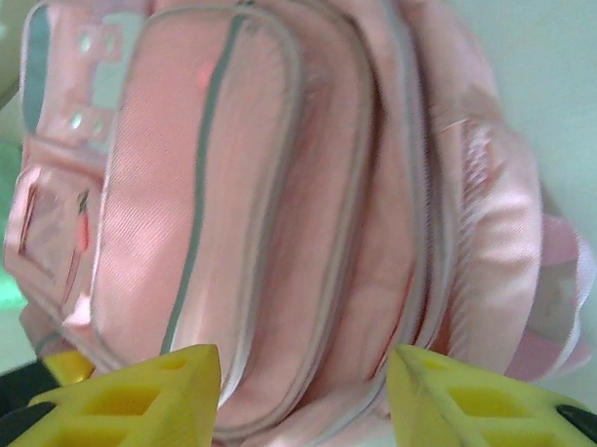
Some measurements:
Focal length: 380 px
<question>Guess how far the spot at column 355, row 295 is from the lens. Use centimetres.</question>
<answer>It's 18.7 cm away.</answer>
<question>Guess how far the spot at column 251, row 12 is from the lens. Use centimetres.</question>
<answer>It's 19.6 cm away.</answer>
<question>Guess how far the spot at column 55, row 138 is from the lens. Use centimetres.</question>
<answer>It's 31.1 cm away.</answer>
